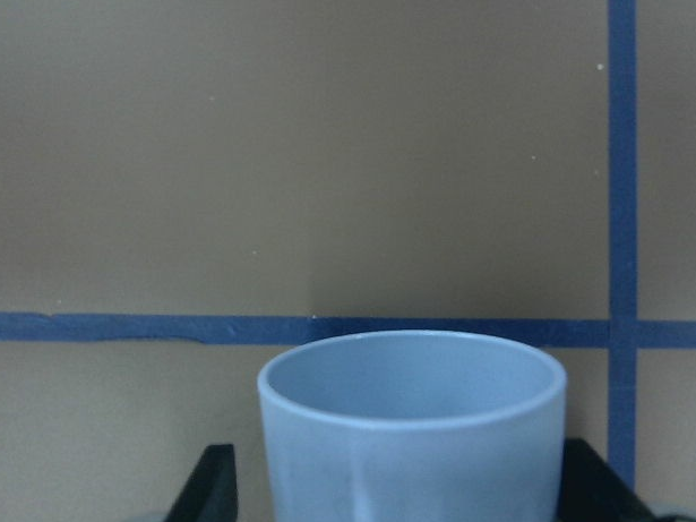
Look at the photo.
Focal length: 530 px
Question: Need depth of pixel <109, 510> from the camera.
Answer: Around 17.9 centimeters

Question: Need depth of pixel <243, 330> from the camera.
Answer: Around 18.0 centimeters

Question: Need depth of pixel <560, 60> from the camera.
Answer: Around 18.1 centimeters

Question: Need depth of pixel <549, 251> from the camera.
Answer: Around 18.2 centimeters

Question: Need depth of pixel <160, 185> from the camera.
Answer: Around 18.0 centimeters

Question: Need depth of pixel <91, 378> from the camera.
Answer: Around 17.9 centimeters

